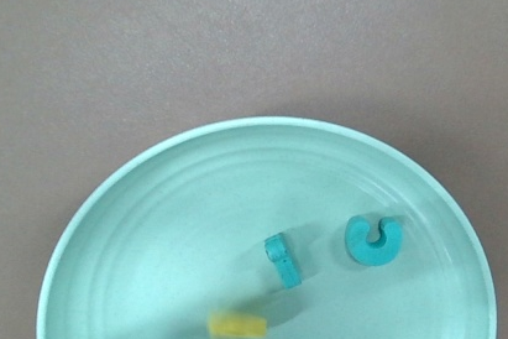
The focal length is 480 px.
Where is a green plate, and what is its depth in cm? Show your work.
Position in the image: (160, 250)
Edges: (38, 310), (495, 310)
Apparent size = 495 − 38 = 457 px
True size ≈ 19.3 cm
Distance = focal length × true size ÷ apparent size = 480 × 19.3 ÷ 457 = 20.3 cm
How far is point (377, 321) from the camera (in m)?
0.23
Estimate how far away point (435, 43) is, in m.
0.21
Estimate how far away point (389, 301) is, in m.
0.23
